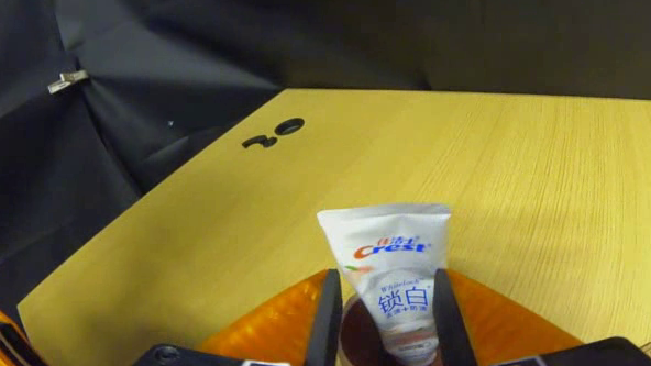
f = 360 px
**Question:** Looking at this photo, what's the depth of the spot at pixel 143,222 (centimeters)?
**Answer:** 50.6 cm

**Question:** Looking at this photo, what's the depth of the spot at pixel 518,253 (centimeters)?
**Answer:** 26.0 cm

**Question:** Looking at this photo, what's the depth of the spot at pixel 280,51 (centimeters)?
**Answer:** 56.7 cm

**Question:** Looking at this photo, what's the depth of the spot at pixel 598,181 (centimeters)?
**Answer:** 27.2 cm

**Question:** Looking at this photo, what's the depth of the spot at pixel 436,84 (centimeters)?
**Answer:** 49.2 cm

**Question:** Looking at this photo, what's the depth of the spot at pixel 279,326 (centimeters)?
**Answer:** 11.0 cm

